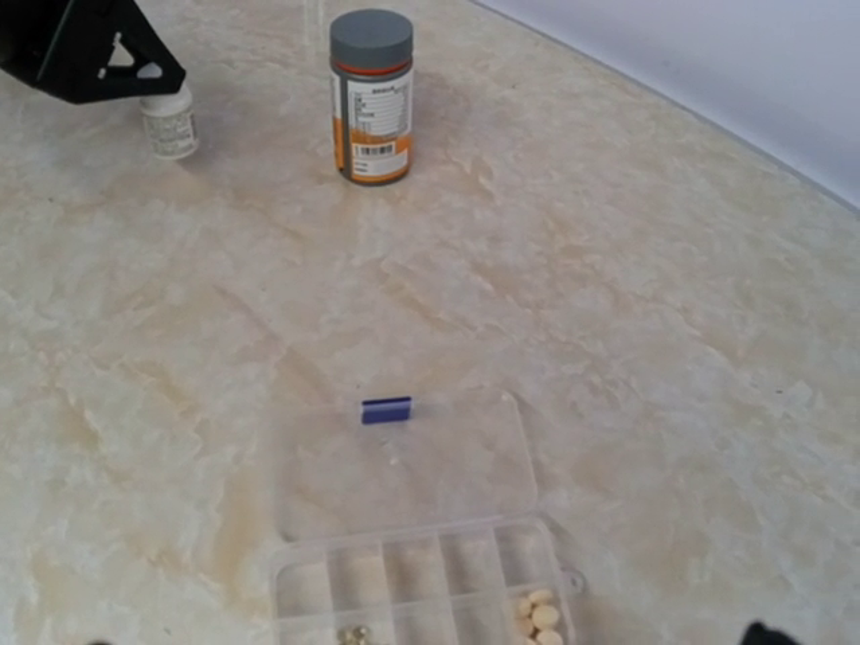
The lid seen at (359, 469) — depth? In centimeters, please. 33.5 centimeters
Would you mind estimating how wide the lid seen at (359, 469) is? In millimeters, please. 62 millimeters
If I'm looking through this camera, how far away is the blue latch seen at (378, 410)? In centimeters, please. 33.9 centimeters
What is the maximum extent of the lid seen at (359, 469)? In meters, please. 0.128 meters
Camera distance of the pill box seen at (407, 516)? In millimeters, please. 321 millimeters
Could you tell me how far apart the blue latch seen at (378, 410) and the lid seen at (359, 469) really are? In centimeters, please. 3.1 centimeters
